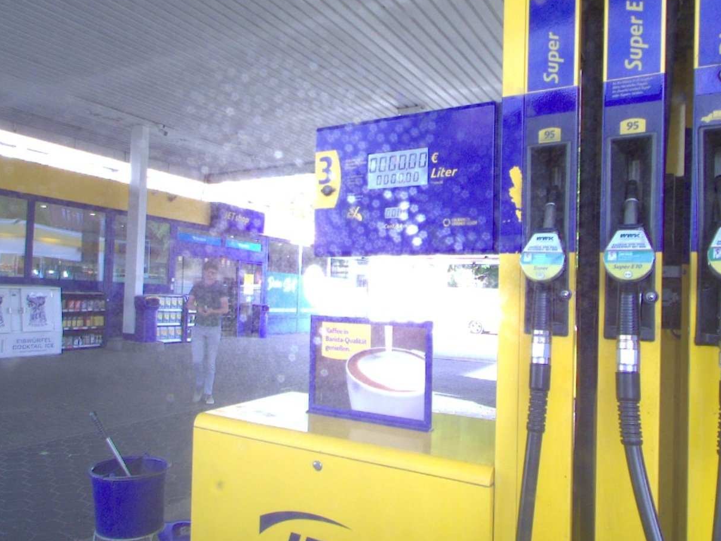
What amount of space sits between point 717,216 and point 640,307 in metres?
0.25

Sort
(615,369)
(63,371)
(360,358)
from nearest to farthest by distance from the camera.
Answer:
(615,369) < (63,371) < (360,358)

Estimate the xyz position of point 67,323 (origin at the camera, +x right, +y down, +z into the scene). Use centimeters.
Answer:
(-572, 99, 1095)

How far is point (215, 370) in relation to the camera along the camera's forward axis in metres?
7.73

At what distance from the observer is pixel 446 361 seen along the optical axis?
45.2ft

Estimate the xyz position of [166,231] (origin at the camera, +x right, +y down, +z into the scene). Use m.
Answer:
(-5.73, -1.10, 16.87)

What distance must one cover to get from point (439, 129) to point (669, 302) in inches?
25.4

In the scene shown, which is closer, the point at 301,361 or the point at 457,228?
the point at 457,228

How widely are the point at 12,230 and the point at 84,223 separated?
2123 millimetres

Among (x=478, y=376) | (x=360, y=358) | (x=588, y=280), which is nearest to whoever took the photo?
(x=588, y=280)

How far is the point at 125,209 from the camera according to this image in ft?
41.5

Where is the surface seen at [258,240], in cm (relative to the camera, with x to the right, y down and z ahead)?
(-309, -88, 1748)

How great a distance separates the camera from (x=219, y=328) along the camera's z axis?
7.75 m

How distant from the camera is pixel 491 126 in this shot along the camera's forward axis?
50.5 inches

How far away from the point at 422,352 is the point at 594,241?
585 inches

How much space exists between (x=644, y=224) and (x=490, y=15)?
0.51 meters

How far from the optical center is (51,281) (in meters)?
11.2

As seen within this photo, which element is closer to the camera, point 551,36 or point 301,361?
point 551,36

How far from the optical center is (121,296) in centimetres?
1266

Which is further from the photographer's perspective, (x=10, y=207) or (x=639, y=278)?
(x=10, y=207)

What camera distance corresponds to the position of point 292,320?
18745 millimetres

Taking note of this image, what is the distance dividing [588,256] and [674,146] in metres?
0.27

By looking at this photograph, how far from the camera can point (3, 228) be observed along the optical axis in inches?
597
